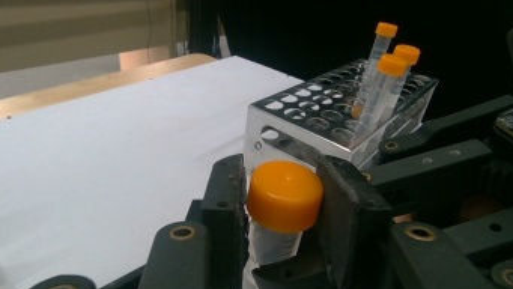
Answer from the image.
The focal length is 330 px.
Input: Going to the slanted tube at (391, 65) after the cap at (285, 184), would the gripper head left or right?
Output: Right
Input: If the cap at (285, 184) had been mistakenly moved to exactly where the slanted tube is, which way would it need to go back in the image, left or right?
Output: Left
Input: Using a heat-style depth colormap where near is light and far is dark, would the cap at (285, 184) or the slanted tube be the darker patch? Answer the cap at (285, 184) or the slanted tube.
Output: The slanted tube
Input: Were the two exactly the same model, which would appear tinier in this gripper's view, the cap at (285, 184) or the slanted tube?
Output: The slanted tube
